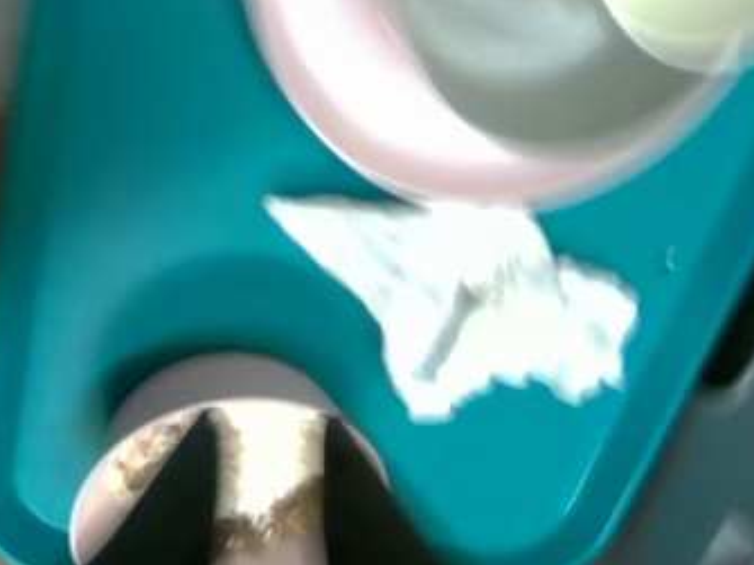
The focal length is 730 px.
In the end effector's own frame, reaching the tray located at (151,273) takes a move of 0.045 meters left, 0.082 meters down and 0.165 meters forward.
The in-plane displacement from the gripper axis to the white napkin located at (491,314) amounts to 0.089 meters right and 0.104 meters down.
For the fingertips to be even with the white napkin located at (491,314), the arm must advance 0.170 meters.
